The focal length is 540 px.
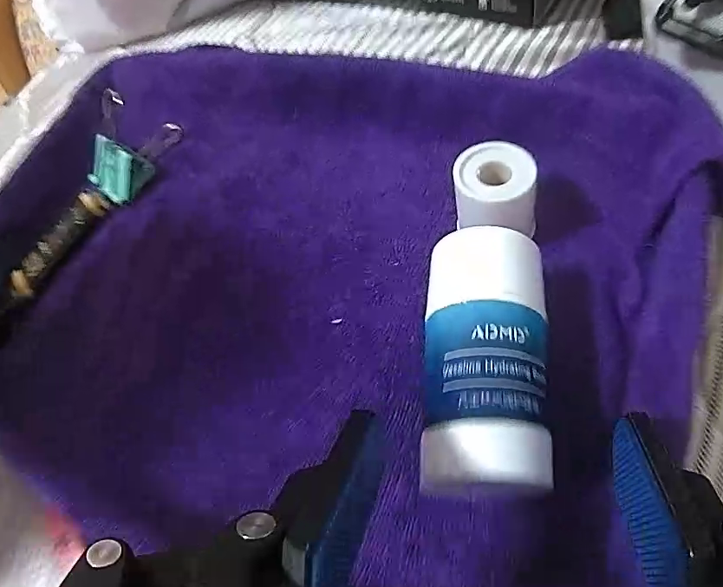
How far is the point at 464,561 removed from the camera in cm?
14.0

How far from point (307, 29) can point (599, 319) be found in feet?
0.87

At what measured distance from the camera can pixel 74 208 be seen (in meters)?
0.25

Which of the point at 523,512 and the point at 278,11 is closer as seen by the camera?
the point at 523,512

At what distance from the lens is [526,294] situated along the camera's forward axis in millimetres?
143

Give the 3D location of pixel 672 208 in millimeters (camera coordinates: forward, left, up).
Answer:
(156, -103, 29)

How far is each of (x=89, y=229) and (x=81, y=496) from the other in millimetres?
133

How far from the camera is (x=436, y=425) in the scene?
13.3cm

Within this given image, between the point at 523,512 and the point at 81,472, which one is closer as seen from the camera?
the point at 523,512

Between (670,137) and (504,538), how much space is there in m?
0.15

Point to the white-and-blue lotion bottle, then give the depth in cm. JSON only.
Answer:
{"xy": [490, 340], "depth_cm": 13.6}

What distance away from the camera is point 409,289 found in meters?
0.19

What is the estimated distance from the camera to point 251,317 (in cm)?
20.1

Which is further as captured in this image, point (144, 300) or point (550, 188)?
point (144, 300)

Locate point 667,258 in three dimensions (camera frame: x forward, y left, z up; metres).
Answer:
(0.148, -0.095, 0.011)

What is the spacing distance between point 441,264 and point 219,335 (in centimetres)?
9.3

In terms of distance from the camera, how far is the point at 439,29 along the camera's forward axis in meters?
0.29

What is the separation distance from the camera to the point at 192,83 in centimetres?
26.4
